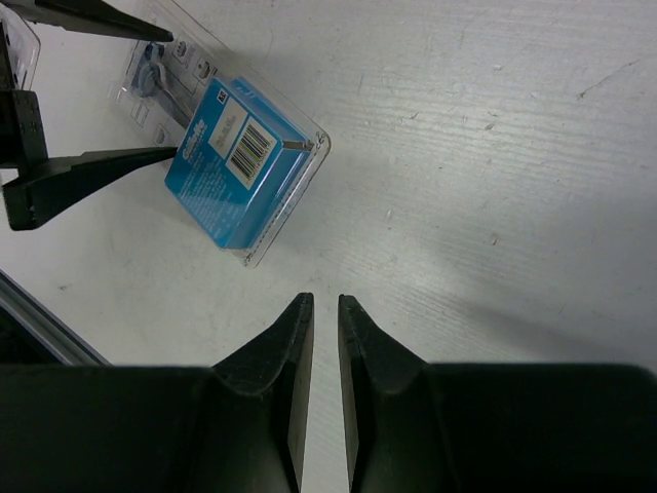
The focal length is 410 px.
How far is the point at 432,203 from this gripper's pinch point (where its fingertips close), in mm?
83

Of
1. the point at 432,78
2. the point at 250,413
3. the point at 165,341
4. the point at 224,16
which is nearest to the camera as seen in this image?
the point at 250,413

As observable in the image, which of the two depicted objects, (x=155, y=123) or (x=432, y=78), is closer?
(x=432, y=78)

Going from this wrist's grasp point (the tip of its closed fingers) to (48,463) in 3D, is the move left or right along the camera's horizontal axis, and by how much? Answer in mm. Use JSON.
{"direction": "left", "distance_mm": 18}

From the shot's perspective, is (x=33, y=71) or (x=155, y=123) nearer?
(x=155, y=123)

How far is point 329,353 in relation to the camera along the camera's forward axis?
0.790 feet

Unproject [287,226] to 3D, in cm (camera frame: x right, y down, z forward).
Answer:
(-2.3, -1.1, 24.7)

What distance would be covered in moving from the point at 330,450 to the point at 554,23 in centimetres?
25.1

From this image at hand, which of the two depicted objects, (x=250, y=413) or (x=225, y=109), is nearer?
(x=250, y=413)

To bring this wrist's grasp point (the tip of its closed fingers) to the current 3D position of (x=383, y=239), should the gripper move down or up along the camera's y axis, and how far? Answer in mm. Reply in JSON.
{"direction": "up", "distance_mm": 22}

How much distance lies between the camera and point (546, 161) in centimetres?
17.0

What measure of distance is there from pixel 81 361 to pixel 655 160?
1.527ft

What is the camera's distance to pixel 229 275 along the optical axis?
0.279 meters

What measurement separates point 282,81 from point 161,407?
0.233m

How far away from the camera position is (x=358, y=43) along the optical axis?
0.209 metres

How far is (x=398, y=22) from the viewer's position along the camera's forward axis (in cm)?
19.7

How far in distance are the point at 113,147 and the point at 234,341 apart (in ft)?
0.641

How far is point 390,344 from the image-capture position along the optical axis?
0.305 ft

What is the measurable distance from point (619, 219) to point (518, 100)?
0.208 ft

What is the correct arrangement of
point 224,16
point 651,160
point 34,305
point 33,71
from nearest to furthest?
point 651,160
point 224,16
point 33,71
point 34,305

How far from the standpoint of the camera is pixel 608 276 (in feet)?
0.532

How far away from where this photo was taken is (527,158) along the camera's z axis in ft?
0.569

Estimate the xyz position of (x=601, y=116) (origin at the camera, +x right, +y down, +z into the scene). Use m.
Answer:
(0.109, -0.051, 0.158)

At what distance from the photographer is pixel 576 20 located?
0.159 metres

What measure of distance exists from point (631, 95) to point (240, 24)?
0.212 m

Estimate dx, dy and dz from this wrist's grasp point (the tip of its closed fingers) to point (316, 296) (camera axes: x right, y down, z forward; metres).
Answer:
(-0.003, 0.012, 0.092)

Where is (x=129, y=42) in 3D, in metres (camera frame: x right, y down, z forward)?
(-0.152, -0.157, 0.310)
